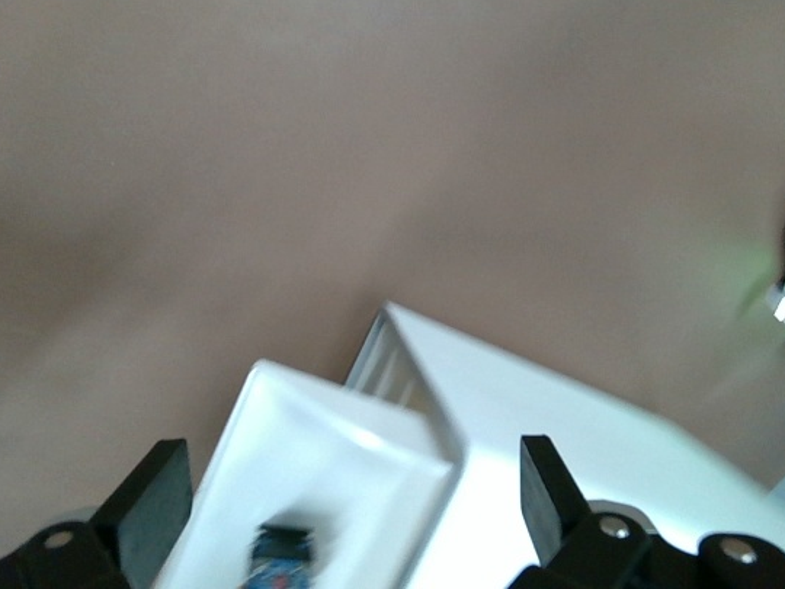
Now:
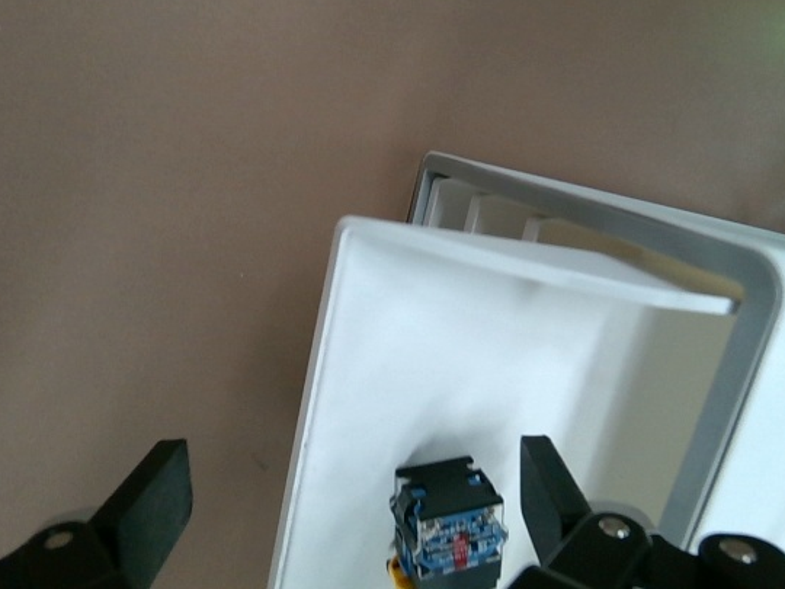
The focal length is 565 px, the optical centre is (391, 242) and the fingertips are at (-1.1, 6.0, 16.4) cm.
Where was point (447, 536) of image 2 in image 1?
[274, 572]
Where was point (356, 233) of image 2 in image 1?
[262, 373]
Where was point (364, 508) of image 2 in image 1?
[234, 540]
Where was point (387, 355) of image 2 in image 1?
[268, 449]
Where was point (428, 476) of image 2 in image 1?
[276, 533]
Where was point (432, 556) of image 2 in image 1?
[261, 582]
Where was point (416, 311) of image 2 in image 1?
[292, 427]
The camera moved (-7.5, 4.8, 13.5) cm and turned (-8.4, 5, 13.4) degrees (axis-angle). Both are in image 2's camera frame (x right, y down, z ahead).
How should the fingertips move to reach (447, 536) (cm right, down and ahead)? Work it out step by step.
In image 1: (274, 572)
Lens distortion: small
With the camera's turn undone = (274, 572) rotated by (8.4, -5, -13.4) degrees = (299, 496)
Shift in x = 299 - 447 = -148 px
Pixels from centre = 299 - 391 = -92 px
Depth = (focal length * move right - pixels from centre * move ahead) / shift = (565 * (-7.5) - (-92) * 13.5) / (-148) = (-4237.5 - (-1242)) / (-148) = -2995.5 / (-148) = 20.2 cm
Right of the camera = (x - centre x) * depth / focal length = (447 - 391) * 20.2 / 565 = 2.0 cm
Down from the camera = (y - centre y) * depth / focal length = (536 - 242) * 20.2 / 565 = 10.5 cm
From the fingertips = (right, down, depth) - fingertips = (2.0, 10.5, 20.2) - (-1.1, 6.0, 16.4) = (3.1, 4.5, 3.8) cm
Would the fingertips close on that exact spot? no
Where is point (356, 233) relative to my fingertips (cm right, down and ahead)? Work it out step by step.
In image 1: (262, 373)
Lens distortion: small
With the camera's turn undone = (262, 373) rotated by (8.4, -5, -13.4) degrees = (238, 322)
Shift in x = 238 - 356 = -118 px
Pixels from centre = 238 - 391 = -153 px
Depth = (focal length * move right - pixels from centre * move ahead) / shift = (565 * (-7.5) - (-153) * 13.5) / (-118) = (-4237.5 - (-2065.5)) / (-118) = -2172 / (-118) = 18.4 cm
Right of the camera = (x - centre x) * depth / focal length = (356 - 391) * 18.4 / 565 = -1.1 cm
Down from the camera = (y - centre y) * depth / focal length = (233 - 242) * 18.4 / 565 = -0.3 cm
From the fingertips = (right, down, depth) - fingertips = (-1.1, -0.3, 18.4) - (-1.1, 6.0, 16.4) = (0.0, -6.3, 2.0) cm
Would the fingertips close on that exact spot? no
